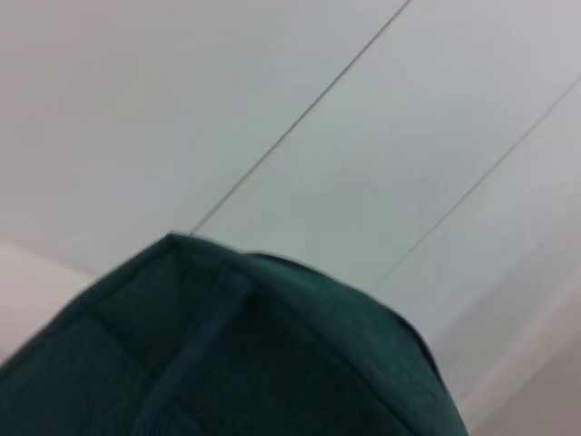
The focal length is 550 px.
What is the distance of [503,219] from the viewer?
985mm

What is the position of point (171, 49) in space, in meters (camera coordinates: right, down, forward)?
(-0.097, -0.146, 0.475)

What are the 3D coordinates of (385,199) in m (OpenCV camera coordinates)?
(0.139, -0.030, 0.767)

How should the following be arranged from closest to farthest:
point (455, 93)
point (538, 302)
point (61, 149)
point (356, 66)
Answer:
point (61, 149) → point (356, 66) → point (455, 93) → point (538, 302)

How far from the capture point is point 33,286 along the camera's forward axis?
1.521 feet

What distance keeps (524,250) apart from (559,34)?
1.619ft

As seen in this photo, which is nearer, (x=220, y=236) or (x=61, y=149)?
(x=61, y=149)

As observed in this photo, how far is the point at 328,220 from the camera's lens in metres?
0.730

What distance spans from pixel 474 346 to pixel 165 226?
3.171 ft

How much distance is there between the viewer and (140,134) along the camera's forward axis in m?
0.509

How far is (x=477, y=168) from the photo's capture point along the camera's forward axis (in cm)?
84.0

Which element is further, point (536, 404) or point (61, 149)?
point (536, 404)

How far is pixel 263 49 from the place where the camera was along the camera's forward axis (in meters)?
0.521

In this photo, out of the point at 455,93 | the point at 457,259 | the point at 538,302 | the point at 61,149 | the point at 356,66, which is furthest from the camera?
the point at 538,302

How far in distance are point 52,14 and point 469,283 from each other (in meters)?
0.898

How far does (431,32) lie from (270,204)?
10.44 inches

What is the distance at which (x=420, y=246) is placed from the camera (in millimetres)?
897

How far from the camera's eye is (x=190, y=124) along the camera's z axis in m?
0.530

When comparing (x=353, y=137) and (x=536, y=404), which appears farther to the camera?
(x=536, y=404)

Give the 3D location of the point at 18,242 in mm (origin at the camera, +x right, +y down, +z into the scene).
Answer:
(-242, 20, 508)

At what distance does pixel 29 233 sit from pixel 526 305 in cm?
115.8

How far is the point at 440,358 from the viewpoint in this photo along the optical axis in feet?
4.090

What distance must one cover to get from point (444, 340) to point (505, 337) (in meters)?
0.282
